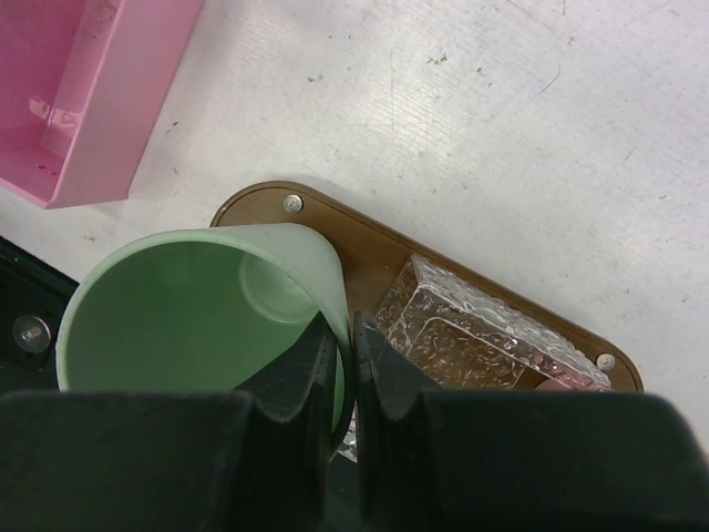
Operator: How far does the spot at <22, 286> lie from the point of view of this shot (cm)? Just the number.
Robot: 32.6
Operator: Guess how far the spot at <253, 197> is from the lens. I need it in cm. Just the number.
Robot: 27.6
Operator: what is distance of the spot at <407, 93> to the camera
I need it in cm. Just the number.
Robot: 28.0
